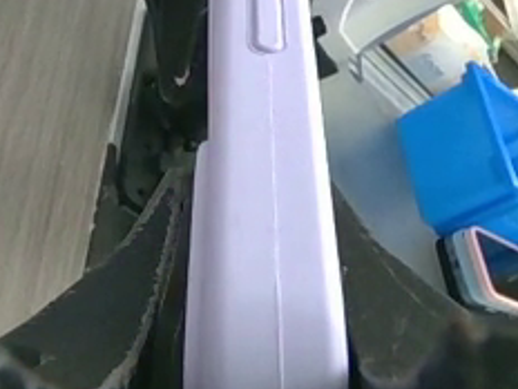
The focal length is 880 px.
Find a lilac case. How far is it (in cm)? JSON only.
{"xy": [264, 343], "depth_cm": 7.4}
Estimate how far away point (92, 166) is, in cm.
56.3
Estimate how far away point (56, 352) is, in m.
0.072
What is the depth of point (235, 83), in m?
0.098
